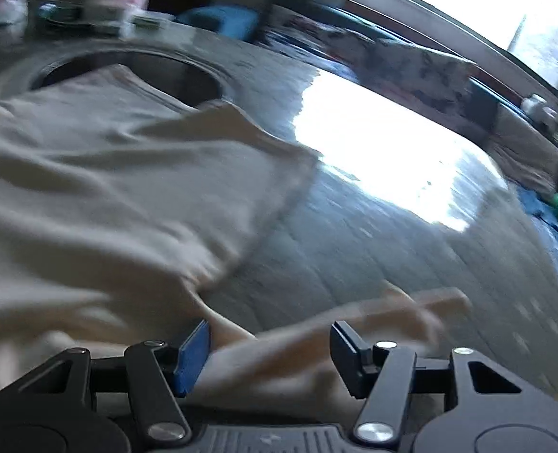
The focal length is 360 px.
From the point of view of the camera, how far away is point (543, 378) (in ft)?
0.72

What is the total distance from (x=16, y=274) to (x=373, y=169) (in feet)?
1.11

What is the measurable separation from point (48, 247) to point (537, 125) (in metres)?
2.65

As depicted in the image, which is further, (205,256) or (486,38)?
(486,38)

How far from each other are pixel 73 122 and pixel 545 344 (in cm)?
47.8

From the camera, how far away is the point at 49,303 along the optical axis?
14.0cm

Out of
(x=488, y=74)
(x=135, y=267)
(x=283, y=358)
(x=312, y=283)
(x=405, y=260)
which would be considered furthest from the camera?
(x=488, y=74)

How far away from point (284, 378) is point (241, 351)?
0.075 ft

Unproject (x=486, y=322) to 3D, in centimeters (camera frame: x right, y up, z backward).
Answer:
(17.1, -7.7, -24.8)

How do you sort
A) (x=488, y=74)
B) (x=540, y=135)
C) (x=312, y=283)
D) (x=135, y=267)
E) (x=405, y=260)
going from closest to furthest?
(x=135, y=267), (x=312, y=283), (x=405, y=260), (x=540, y=135), (x=488, y=74)

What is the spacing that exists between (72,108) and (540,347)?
0.49 m

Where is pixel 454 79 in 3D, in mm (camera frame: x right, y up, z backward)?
(1022, 863, -1758)

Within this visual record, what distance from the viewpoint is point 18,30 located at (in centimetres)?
41.6

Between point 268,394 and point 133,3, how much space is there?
66.7 cm

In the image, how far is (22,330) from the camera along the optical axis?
12.9 centimetres

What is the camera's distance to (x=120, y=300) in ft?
0.53

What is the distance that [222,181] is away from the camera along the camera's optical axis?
0.26 m

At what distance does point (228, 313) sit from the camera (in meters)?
0.18

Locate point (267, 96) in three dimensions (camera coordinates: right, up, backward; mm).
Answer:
(-14, 166, -434)

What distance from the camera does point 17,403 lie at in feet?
0.17

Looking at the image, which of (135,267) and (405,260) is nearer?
(135,267)

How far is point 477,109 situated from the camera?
6.150 ft
